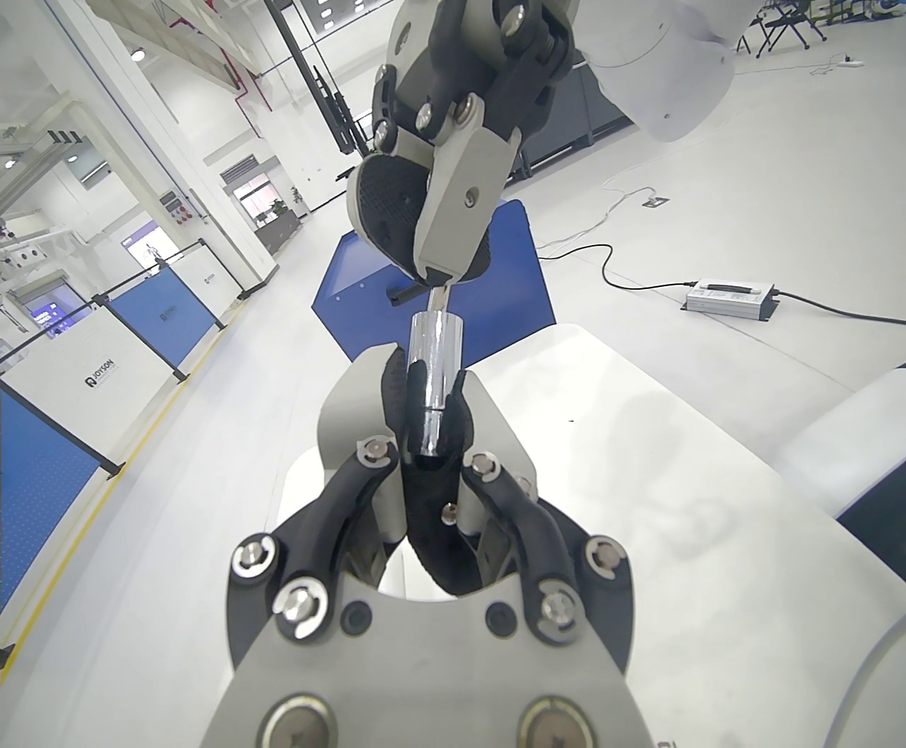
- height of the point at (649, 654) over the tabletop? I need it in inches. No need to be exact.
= 0
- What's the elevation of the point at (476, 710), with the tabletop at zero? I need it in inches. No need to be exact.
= 12
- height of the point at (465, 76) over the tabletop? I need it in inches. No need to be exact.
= 14
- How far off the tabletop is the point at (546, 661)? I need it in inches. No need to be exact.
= 11
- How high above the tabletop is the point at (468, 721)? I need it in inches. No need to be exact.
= 12
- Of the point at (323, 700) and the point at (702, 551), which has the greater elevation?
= point at (323, 700)
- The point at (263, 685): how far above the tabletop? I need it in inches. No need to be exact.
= 12
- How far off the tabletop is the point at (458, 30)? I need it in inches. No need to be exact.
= 15
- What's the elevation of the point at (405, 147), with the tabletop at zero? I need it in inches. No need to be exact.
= 14
